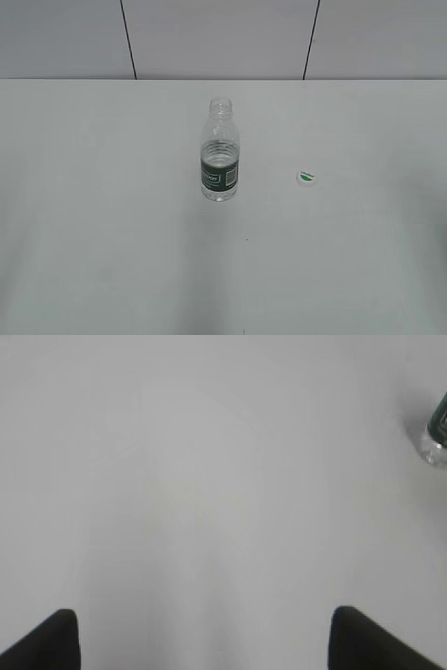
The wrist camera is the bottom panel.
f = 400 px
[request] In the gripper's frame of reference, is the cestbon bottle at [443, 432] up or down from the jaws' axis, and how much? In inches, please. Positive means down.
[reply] -0.6
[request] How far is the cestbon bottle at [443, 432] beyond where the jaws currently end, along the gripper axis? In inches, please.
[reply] 11.1
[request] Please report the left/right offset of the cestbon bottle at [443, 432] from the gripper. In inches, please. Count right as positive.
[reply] 8.8
